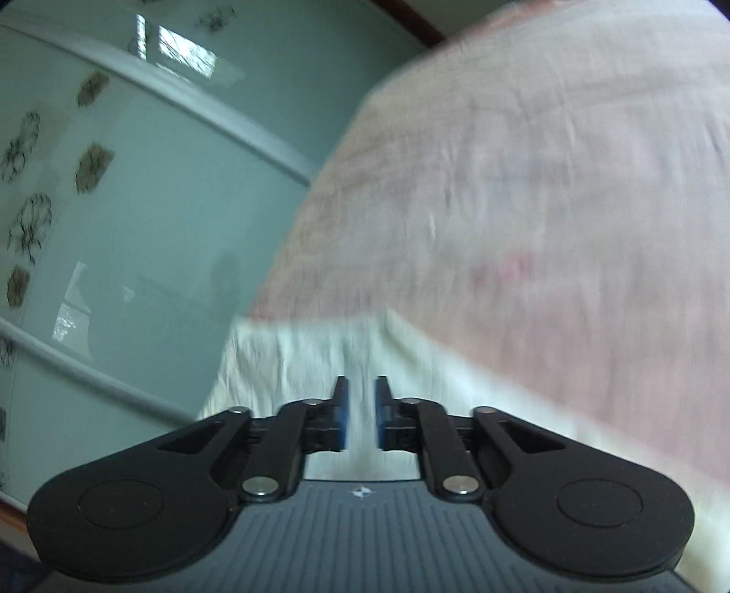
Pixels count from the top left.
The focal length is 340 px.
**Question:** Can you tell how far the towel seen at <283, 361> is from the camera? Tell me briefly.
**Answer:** Approximately 0.315 metres.

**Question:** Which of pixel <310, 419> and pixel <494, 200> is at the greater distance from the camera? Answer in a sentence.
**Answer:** Pixel <494, 200>, it's more distant.

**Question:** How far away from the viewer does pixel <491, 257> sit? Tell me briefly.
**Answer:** Estimated at 0.198 metres.

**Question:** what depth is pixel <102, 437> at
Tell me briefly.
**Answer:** Maybe 0.700 metres.

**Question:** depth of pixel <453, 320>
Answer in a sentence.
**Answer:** Pixel <453, 320> sits about 0.204 metres away.

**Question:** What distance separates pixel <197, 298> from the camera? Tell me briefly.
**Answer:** Roughly 0.791 metres from the viewpoint.

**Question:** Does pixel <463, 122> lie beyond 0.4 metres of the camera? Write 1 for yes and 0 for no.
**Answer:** 0

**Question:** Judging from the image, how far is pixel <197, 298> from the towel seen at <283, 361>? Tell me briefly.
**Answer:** roughly 0.593 metres

